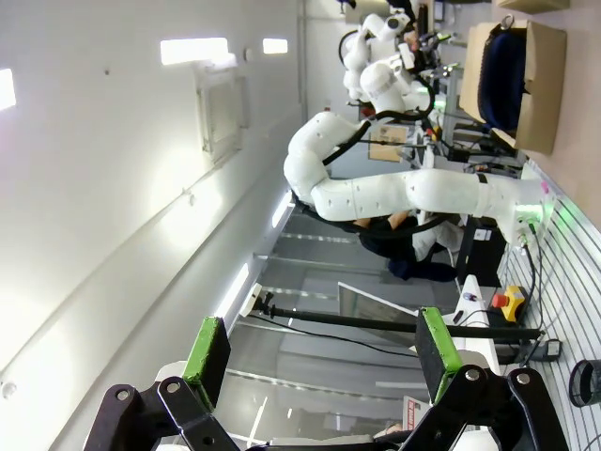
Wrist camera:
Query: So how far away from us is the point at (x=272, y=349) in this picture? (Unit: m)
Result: It's roughly 3.180 m from the lens.
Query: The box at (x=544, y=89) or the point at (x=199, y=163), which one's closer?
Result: The box at (x=544, y=89).
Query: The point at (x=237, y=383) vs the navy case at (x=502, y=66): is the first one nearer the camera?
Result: No.
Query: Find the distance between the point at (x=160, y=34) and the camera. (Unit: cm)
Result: Maybe 195.9 cm.
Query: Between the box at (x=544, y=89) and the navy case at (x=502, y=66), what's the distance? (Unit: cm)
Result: My estimate is 10.7 cm.
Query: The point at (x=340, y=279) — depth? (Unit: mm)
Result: About 4219 mm from the camera.
